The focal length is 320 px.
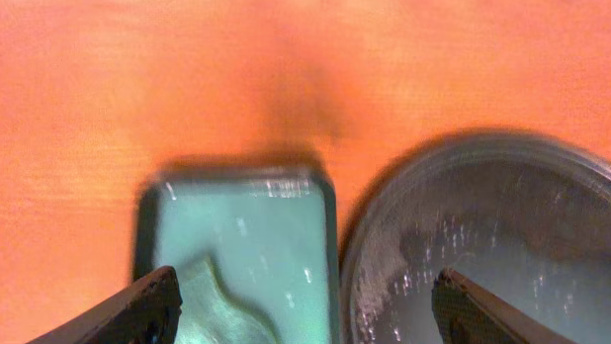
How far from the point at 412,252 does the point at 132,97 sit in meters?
0.349

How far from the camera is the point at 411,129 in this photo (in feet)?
1.176

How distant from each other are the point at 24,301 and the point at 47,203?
0.097 m

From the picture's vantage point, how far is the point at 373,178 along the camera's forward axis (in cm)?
34.5

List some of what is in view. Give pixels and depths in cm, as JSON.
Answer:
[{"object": "black tray", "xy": [385, 251], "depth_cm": 32.0}, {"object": "small green tray", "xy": [244, 230], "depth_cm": 32.7}]

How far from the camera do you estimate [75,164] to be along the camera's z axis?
1.132ft

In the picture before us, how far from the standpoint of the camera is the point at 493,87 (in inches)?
14.63

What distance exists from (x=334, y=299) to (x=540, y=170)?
10.18 inches

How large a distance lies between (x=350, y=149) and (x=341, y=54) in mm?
117

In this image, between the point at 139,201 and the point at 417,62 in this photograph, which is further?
the point at 417,62

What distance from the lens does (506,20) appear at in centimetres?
39.2

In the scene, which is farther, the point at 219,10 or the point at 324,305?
the point at 219,10

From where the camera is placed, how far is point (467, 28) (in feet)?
1.277

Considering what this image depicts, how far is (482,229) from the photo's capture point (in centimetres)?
32.7

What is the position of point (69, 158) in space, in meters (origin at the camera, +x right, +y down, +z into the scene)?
(-0.256, -0.015, 0.346)

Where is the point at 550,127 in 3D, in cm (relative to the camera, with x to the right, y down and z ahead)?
(27.9, -5.1, 36.2)

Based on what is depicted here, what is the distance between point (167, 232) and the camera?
1.068 ft
